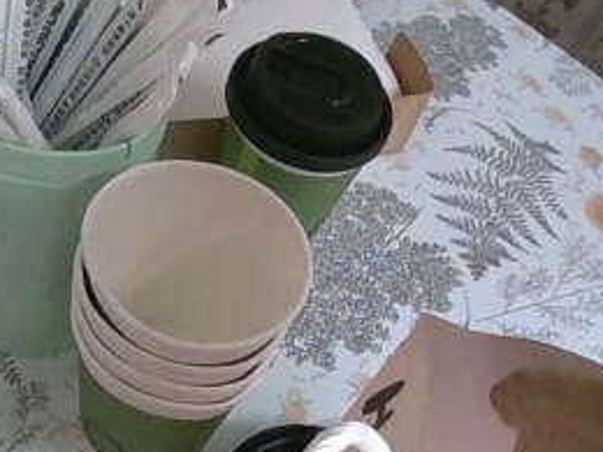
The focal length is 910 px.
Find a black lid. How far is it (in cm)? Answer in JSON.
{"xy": [307, 98], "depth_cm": 45.5}
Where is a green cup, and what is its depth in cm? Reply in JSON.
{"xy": [8, 202], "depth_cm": 37.5}
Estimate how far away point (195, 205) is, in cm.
36.8
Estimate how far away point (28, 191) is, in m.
0.37
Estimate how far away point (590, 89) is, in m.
0.72
